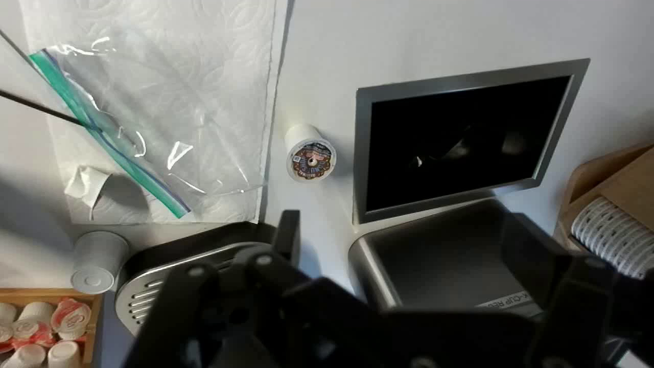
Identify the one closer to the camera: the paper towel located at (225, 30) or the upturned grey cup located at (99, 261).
The paper towel
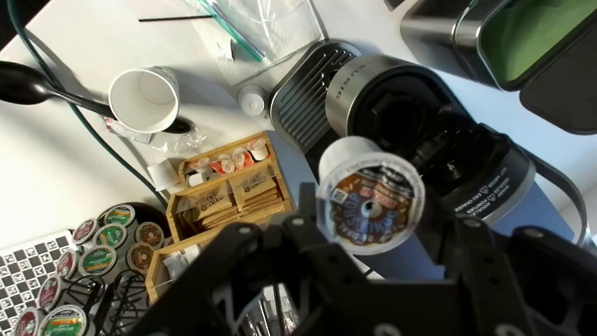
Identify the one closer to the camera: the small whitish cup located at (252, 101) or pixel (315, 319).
Pixel (315, 319)
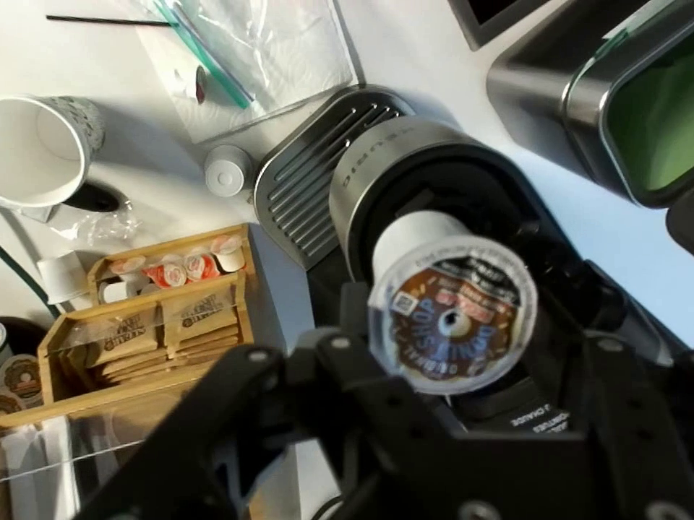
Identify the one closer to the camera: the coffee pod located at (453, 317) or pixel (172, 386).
The coffee pod located at (453, 317)
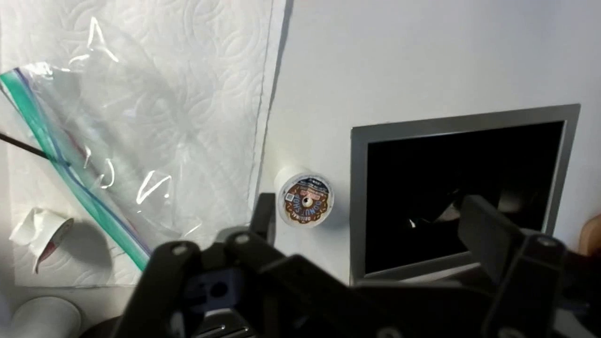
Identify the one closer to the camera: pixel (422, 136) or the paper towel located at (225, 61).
The paper towel located at (225, 61)
